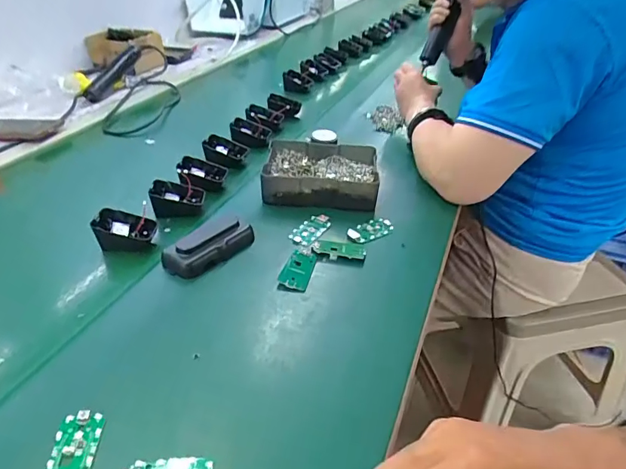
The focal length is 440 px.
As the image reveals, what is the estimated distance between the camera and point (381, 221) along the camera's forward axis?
589mm

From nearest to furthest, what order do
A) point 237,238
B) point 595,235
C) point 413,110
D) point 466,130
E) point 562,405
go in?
point 237,238 → point 466,130 → point 595,235 → point 413,110 → point 562,405

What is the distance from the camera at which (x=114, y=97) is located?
105.6 cm

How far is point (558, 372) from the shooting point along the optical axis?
1214 mm

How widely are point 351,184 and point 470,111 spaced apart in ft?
0.620

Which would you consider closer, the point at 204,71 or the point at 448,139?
the point at 448,139

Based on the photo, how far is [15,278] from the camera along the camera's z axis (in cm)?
79.8

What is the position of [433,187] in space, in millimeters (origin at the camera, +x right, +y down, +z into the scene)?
(192, -76, 707)

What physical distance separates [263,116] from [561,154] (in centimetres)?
51.1

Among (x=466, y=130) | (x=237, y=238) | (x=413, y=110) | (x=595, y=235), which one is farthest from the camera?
(x=413, y=110)

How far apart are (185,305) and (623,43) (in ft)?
1.922

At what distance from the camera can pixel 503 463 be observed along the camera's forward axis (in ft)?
0.645

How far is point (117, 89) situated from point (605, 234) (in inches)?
41.66

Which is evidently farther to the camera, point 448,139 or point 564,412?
point 564,412

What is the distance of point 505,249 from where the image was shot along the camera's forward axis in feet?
2.418

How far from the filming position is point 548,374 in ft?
3.991

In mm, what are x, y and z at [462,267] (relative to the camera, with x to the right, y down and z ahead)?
(261, 58, 778)

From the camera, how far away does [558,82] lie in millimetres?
548

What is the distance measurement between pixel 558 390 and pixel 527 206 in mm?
804

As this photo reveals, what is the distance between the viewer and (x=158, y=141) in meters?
0.931

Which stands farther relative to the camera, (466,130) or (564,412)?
(564,412)

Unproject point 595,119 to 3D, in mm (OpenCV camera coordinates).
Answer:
(366, -149, 576)

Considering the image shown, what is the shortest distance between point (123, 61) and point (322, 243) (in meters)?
0.825
